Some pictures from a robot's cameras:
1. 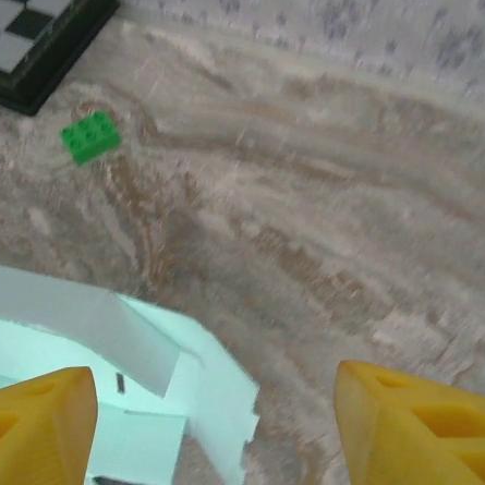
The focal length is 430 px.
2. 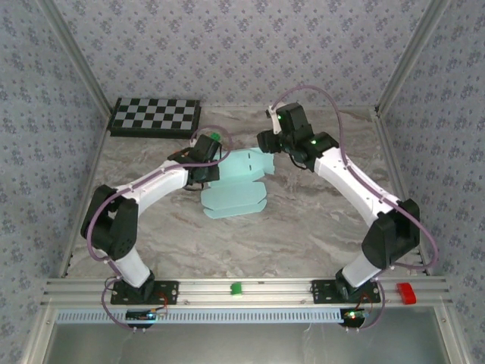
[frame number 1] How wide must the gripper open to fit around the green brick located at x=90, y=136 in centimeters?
5.0 cm.
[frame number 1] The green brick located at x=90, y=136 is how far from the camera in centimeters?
39.2 cm.
